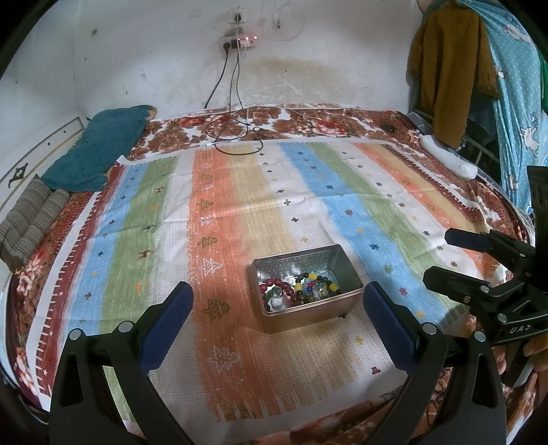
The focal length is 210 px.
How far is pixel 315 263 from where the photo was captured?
1.136 ft

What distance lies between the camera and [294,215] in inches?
18.98

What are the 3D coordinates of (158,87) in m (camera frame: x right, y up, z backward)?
(-0.636, 0.738, -0.806)

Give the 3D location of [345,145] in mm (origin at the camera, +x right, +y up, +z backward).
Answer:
(300, 350, -846)

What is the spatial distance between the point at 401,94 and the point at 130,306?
173.7 centimetres

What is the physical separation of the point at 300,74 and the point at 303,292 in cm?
113.0

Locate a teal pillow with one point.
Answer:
(96, 147)

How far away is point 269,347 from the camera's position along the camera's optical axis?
0.858 ft

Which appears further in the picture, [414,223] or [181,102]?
[181,102]

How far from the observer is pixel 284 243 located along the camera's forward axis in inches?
16.56

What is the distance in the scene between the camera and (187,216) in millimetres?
461

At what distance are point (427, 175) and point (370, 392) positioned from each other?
2.871ft

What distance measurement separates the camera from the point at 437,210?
538mm

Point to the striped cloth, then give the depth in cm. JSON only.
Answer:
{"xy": [239, 212], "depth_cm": 48.2}

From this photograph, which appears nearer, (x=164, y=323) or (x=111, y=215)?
(x=164, y=323)

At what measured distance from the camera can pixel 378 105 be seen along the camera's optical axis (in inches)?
44.46

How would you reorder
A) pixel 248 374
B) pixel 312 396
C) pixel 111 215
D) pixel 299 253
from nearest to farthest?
pixel 312 396 → pixel 248 374 → pixel 299 253 → pixel 111 215

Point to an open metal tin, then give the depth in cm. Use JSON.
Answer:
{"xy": [342, 308], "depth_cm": 28.6}

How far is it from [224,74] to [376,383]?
1.269 metres

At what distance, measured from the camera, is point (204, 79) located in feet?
2.819
